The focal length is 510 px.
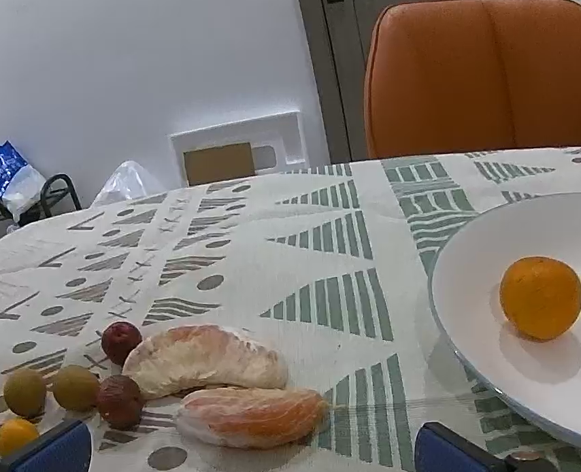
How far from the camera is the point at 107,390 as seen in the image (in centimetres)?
23.4

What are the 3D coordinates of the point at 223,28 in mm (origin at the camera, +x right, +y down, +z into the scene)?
(-209, -697, 1589)

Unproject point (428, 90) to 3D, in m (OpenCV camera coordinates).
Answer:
(0.192, -0.204, 0.671)

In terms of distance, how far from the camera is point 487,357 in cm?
21.0

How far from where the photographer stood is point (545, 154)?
0.463 m

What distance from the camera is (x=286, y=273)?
1.137 ft

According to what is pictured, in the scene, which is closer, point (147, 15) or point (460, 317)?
point (460, 317)

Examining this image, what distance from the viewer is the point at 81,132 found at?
1.794m

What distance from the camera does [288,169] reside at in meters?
1.750

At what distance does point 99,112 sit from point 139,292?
5.221 ft

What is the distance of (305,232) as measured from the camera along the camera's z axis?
39.8 cm

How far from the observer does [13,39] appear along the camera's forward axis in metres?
1.645

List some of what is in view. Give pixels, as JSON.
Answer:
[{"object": "small orange fruit", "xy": [15, 436]}]

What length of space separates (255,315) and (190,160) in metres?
1.511

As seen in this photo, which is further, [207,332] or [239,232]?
[239,232]

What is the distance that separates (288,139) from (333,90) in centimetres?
22.8

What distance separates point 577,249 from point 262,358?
0.194 metres

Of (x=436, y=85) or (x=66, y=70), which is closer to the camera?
(x=436, y=85)
